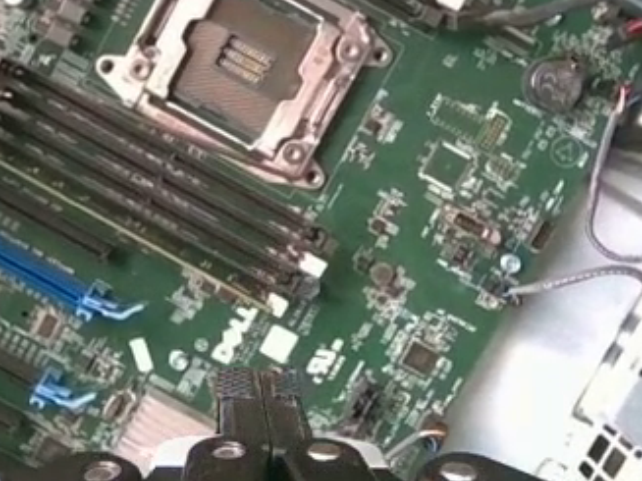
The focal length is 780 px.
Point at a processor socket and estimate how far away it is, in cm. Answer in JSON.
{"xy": [246, 59], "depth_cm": 31.1}
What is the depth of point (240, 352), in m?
0.320
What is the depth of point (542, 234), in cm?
30.9
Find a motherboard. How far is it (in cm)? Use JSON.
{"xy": [171, 128], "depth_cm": 30.5}
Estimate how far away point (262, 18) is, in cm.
31.0
